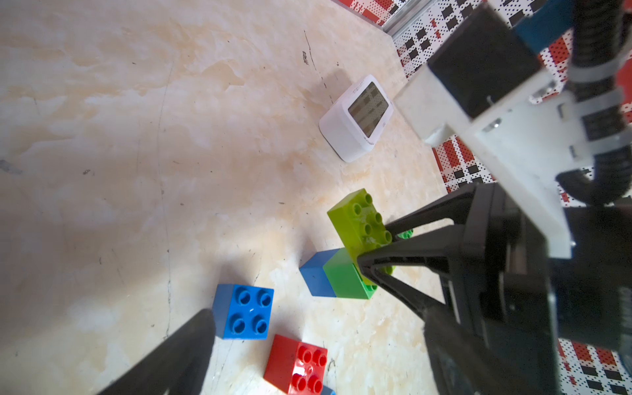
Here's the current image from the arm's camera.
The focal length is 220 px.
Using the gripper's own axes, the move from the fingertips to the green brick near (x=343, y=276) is 0.8 in to the right, 2.2 in down and 3.1 in forward.
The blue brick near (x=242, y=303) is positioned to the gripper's left.
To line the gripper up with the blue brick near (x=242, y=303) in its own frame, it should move 2.0 in to the left and 1.6 in down.
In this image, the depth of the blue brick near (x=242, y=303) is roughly 5.9 in.
